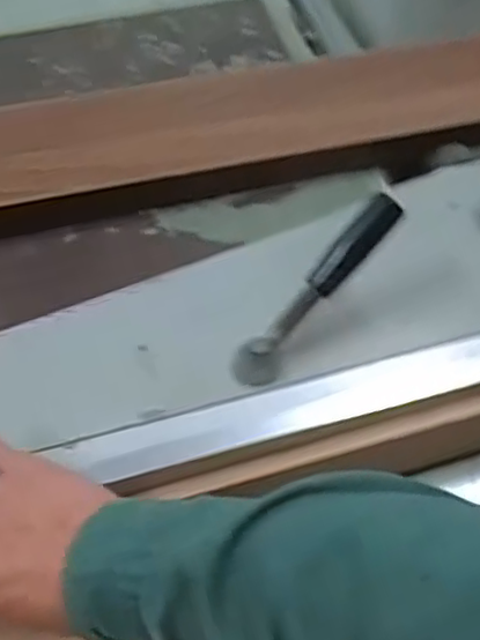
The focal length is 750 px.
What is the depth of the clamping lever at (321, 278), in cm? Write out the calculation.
Edge pixels: (398, 202), (240, 383)
Real size: about 16.3 cm
Apparent size = sqrt((398 - 240)^2 + (383 - 202)^2) = 240 px
Depth = focal length * real size / apparent size = 750 * 16.3 / 240 = 50.9 cm
